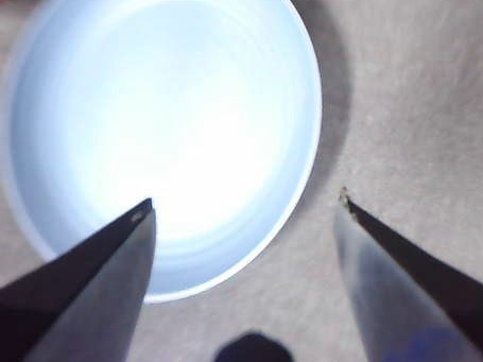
Input: hmm, the blue plate at pixel column 58, row 217... left of my hand or right? Tell me briefly.
Output: Pretty sure it's left.
Input: the depth at the blue plate at pixel column 58, row 217? Tell me briefly.
Output: Estimated at 30.2cm.
